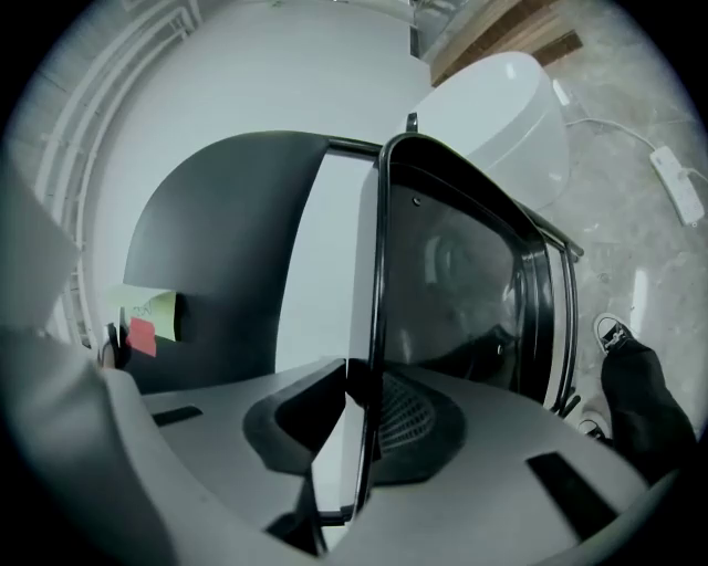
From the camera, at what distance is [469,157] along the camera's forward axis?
0.320 m

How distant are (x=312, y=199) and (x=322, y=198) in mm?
49

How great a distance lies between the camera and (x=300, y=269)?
77.9 centimetres

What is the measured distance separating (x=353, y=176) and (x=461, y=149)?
0.561m

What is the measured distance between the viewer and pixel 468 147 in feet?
1.016

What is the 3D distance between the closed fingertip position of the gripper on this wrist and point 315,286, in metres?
0.723

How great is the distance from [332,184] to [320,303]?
0.598 metres

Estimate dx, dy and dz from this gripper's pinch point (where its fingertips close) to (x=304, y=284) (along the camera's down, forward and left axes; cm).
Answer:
(-2.2, 68.7, 23.6)

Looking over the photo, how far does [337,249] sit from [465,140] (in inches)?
25.67

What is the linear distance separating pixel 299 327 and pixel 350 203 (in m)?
0.675

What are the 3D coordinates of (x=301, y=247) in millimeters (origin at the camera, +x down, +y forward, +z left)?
(-149, 768, 254)

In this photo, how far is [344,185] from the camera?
0.772 metres

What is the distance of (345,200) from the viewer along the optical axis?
784 mm

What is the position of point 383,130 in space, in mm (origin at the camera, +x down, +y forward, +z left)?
(-845, 768, -163)

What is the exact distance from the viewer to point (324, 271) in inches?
31.68

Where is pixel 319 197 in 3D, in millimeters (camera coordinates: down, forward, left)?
(-393, 755, 173)

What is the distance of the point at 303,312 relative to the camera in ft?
2.655

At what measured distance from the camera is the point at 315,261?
790 mm

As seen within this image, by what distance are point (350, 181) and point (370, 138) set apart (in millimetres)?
301

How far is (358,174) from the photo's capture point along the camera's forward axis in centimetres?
77.3
